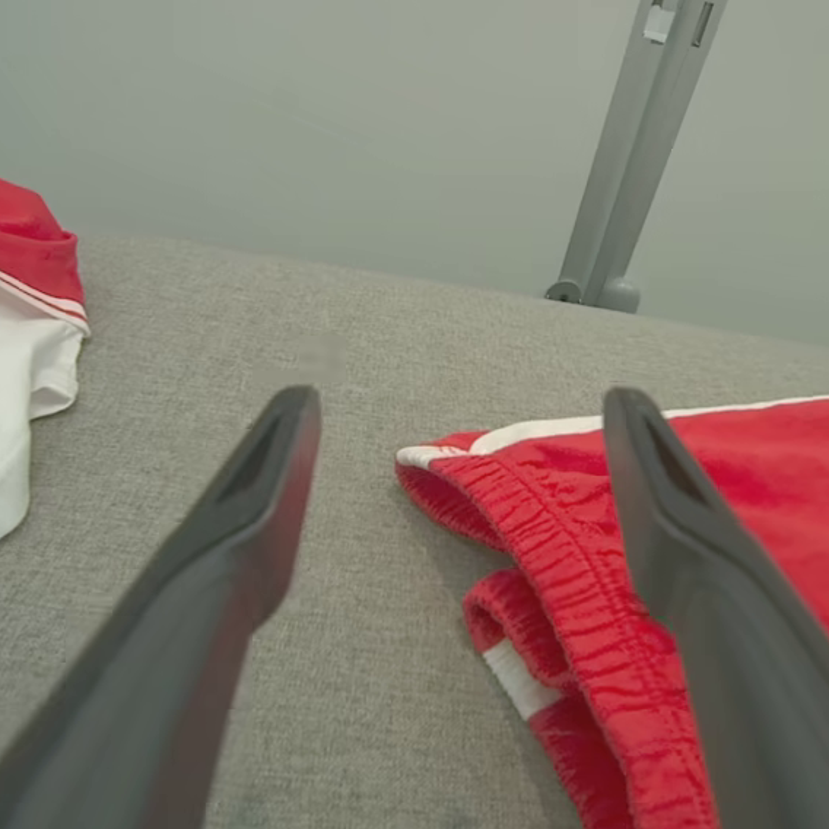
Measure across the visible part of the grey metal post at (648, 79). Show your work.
True size ≈ 6.9 cm
Endpoints: (619, 70), (692, 93)
Apparent size = sqrt((692 - 619)^2 + (93 - 70)^2) = 77 px
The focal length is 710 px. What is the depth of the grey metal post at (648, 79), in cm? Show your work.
Depth = focal length * true size / apparent size = 710 * 6.9 / 77 = 63.6 cm
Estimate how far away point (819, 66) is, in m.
0.60
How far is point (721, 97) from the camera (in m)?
0.62
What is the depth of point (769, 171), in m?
0.65
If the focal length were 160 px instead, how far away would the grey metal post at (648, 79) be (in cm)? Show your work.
Depth = focal length * true size / apparent size = 160 * 6.9 / 77 = 14.3 cm
